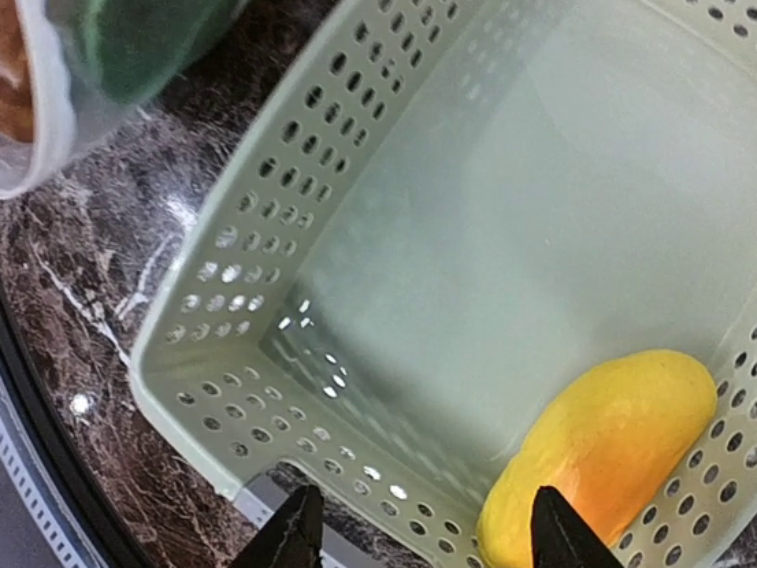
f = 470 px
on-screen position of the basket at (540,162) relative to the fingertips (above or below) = above
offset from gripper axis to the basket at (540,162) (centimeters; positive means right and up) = (5, 4)
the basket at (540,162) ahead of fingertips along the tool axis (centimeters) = 15
